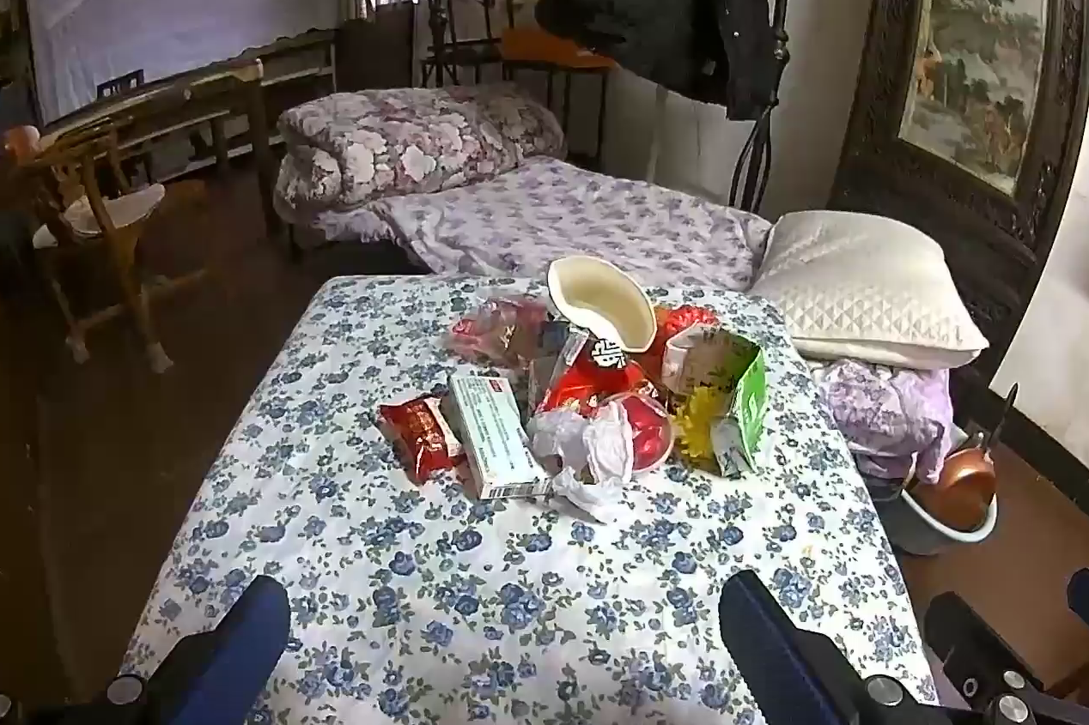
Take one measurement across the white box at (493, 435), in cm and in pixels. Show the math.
True span ~ 4.0 cm
Opposite edges: (464, 448), (521, 425)
Apparent span = sqrt((521 - 464)**2 + (448 - 425)**2) = 61 px
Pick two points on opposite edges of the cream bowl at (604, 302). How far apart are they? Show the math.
True span ~ 9.2 cm
Opposite edges: (552, 261), (652, 344)
Apparent span = sqrt((652 - 552)**2 + (344 - 261)**2) = 130 px
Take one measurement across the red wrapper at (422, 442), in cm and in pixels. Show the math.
True span ~ 5.4 cm
Opposite edges: (405, 401), (437, 475)
Apparent span = sqrt((437 - 405)**2 + (475 - 401)**2) = 81 px
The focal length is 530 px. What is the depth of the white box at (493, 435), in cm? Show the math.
Depth = focal length * true span / apparent span = 530 * 4.0 / 61 = 34.8 cm
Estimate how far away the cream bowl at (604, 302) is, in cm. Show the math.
Depth = focal length * true span / apparent span = 530 * 9.2 / 130 = 37.5 cm
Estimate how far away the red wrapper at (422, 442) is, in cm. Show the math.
Depth = focal length * true span / apparent span = 530 * 5.4 / 81 = 35.3 cm
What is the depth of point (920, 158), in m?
0.83
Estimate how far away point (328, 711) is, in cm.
22.6
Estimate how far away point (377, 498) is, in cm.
32.7
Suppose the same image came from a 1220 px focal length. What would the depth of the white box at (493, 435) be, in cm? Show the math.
Depth = focal length * true span / apparent span = 1220 * 4.0 / 61 = 80.0 cm
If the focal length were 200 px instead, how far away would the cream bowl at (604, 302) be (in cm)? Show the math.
Depth = focal length * true span / apparent span = 200 * 9.2 / 130 = 14.2 cm
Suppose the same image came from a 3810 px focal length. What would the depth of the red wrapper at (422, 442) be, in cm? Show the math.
Depth = focal length * true span / apparent span = 3810 * 5.4 / 81 = 254.0 cm
